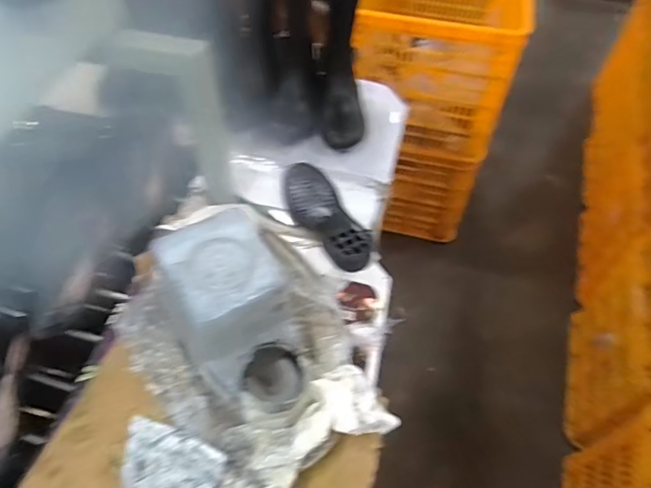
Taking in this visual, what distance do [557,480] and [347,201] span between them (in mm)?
959

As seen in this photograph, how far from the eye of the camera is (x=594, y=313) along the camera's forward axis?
1.266 metres

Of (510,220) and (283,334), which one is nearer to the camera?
(283,334)

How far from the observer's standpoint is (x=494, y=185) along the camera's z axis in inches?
71.70

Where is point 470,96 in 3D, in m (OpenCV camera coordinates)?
(0.357, -0.364, 1.186)

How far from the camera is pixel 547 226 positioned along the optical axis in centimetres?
171.4

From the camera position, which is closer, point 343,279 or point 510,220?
point 343,279

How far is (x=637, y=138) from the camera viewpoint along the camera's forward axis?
1392mm

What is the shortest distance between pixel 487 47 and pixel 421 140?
30.1 centimetres

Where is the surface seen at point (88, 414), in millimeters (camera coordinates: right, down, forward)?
(-249, 179, 504)

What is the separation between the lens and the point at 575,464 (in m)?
1.134

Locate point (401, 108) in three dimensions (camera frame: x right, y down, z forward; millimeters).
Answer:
(136, -243, 861)

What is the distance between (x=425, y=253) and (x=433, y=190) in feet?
0.753

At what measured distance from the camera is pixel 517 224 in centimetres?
177.9

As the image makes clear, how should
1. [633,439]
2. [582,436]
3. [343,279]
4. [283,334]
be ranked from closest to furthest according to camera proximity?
1. [283,334]
2. [343,279]
3. [633,439]
4. [582,436]

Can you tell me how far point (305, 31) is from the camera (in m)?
0.757

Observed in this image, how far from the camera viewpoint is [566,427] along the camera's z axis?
124.5 centimetres

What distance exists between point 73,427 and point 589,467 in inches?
41.97

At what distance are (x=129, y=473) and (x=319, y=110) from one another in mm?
563

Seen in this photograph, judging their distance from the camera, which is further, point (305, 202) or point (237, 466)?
point (305, 202)

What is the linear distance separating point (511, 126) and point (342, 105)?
1.183m

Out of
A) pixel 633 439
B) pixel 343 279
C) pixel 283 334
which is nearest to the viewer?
pixel 283 334

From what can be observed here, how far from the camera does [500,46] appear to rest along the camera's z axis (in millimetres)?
1054
